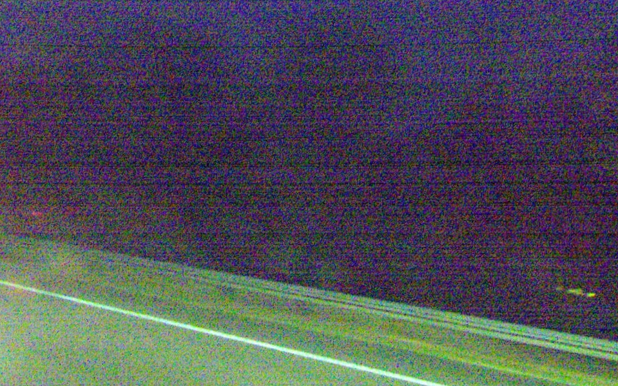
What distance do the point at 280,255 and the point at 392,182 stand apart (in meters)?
5.21

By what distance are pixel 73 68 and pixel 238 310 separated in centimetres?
1654

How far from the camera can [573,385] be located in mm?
10925

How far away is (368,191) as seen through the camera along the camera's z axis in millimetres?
20335

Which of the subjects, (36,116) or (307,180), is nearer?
(307,180)

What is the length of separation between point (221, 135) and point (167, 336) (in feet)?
67.3

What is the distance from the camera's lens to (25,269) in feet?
52.0

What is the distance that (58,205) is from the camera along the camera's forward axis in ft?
93.5

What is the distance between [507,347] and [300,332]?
4.40m

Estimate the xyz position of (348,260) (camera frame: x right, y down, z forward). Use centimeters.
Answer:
(113, 196, 1951)

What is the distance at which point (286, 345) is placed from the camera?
394 inches

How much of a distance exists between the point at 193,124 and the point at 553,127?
1305 cm

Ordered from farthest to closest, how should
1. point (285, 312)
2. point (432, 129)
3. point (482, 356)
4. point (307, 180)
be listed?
point (432, 129) → point (307, 180) → point (285, 312) → point (482, 356)

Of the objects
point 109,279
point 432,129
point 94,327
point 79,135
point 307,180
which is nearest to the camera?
point 94,327

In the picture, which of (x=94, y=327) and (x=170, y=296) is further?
(x=170, y=296)

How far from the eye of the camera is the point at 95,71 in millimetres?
23643

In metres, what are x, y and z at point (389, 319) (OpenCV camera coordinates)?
(1.74, 2.73, 14.47)

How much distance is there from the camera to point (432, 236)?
23170 mm

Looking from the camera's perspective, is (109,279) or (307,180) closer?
(109,279)

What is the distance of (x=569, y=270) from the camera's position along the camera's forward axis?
1772 cm

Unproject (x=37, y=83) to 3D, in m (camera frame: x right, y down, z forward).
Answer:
(-11.18, -4.38, 25.10)

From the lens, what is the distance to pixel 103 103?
24357mm

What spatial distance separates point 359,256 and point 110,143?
10.8 metres
